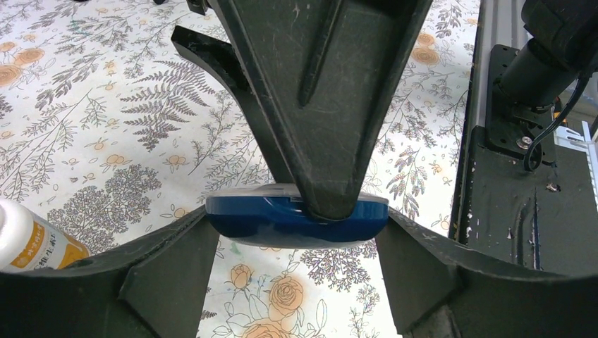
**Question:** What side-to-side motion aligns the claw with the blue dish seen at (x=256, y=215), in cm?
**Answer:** left: 1.1 cm

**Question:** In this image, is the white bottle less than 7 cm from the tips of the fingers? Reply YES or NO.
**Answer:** NO

